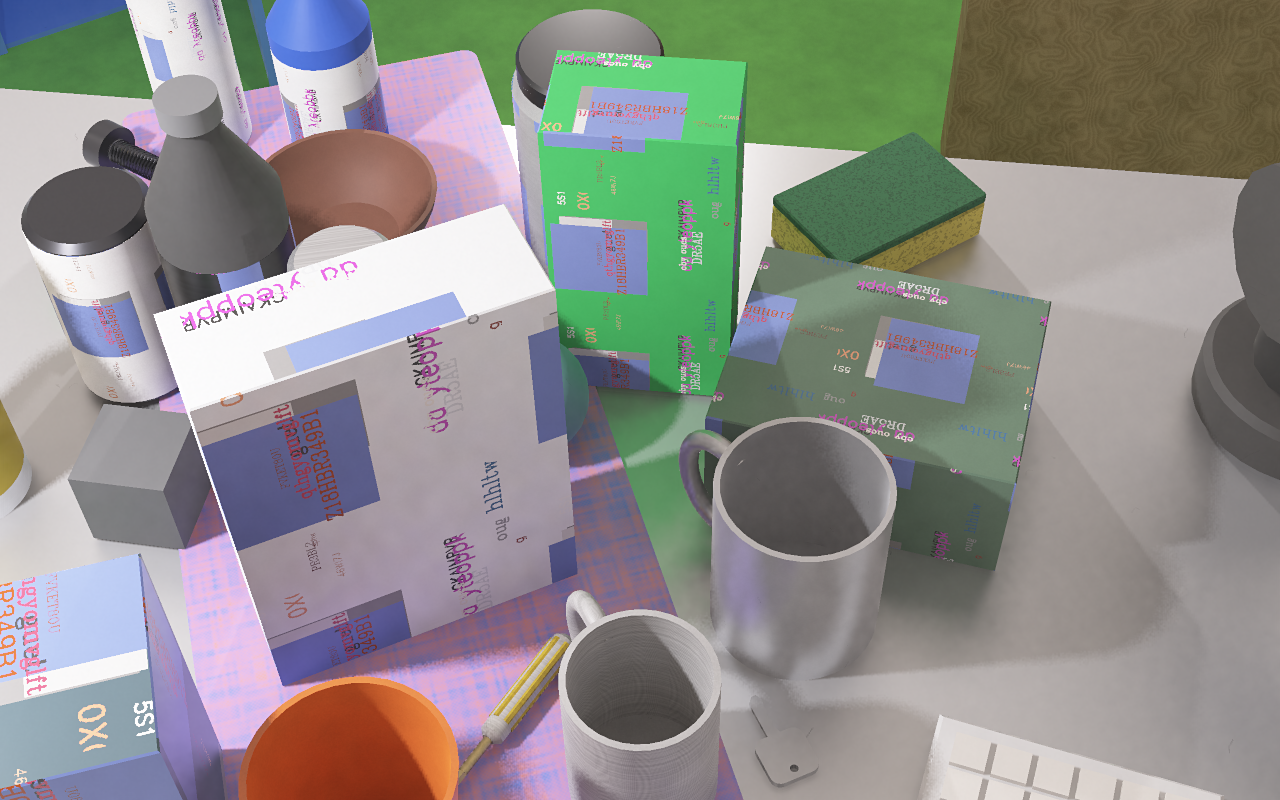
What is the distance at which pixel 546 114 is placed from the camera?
31.70 inches

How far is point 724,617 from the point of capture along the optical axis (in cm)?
80.7

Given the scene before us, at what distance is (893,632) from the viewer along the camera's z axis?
32.64 inches

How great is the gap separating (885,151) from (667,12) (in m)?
1.722

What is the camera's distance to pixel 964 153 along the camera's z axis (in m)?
2.339

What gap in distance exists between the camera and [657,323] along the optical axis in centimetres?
88.8

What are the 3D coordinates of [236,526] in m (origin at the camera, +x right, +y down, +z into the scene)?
(-0.171, 0.054, 0.715)

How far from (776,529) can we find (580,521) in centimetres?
10.2

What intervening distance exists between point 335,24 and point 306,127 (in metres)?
0.075

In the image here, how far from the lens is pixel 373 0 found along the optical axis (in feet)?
8.854

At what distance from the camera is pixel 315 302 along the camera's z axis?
69.2cm

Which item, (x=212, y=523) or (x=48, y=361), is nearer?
(x=212, y=523)

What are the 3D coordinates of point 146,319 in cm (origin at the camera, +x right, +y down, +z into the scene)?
(-26.0, -4.2, 88.7)

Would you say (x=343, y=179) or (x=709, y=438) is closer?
(x=709, y=438)

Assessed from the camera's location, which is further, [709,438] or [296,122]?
[296,122]

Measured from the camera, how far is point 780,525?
0.851 metres

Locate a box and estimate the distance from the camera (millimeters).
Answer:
(384,436), 714 millimeters

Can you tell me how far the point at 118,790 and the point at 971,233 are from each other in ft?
1.957

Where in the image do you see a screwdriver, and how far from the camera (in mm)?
(519, 698), 792 mm
